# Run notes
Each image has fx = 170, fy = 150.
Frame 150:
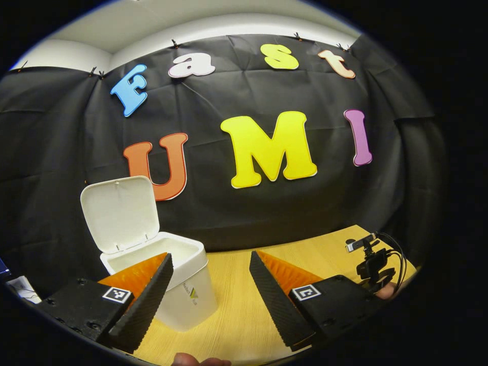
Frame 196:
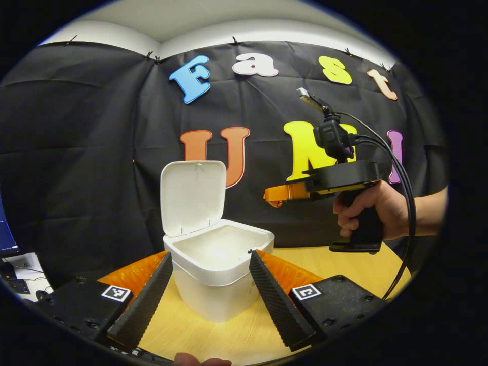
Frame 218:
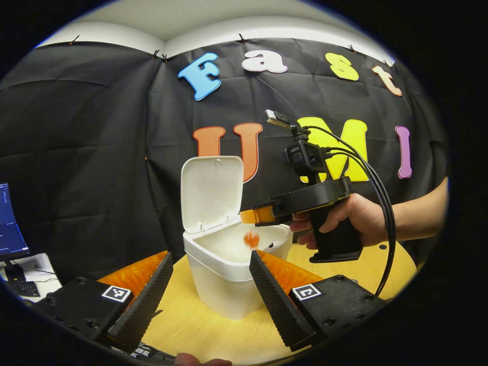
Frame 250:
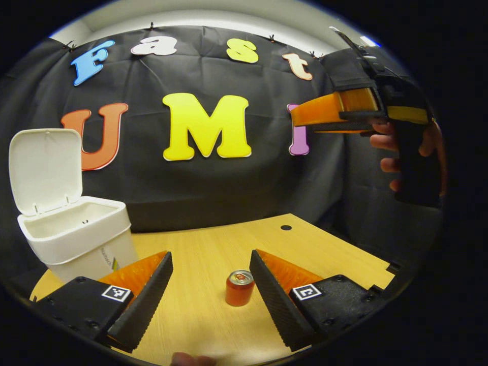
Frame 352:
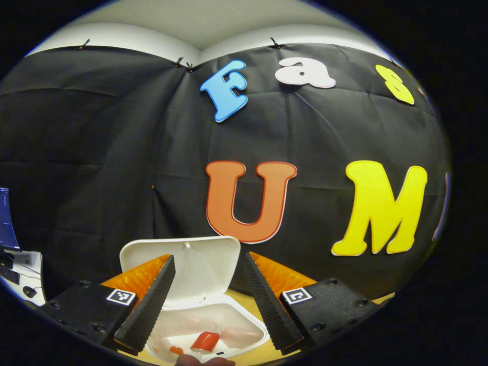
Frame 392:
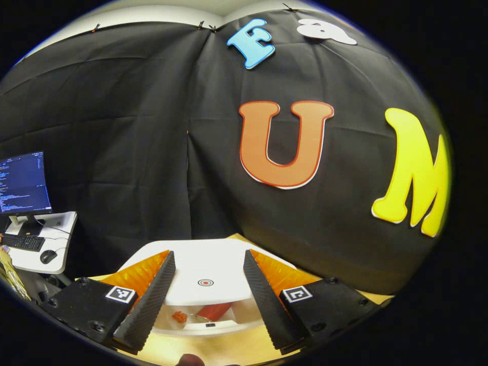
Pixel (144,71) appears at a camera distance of 46 centimetres.
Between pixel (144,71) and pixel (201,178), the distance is 64 centimetres.
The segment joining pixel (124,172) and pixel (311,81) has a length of 81 centimetres.
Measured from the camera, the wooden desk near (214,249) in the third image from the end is 52 centimetres away.
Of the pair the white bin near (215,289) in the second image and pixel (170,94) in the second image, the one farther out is pixel (170,94) in the second image.
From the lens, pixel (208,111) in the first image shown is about 58 centimetres away.
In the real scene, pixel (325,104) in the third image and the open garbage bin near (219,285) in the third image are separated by 79 centimetres, point to point.
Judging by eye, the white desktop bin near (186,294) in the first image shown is 22 centimetres from the camera.
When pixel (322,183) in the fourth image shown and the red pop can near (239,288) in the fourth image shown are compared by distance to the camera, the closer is the red pop can near (239,288) in the fourth image shown.
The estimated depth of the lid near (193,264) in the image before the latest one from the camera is 20 centimetres.
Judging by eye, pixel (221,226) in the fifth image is 50 centimetres from the camera.
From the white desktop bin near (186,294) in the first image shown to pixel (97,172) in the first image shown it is 73 centimetres.
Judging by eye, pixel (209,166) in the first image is 59 centimetres from the camera.
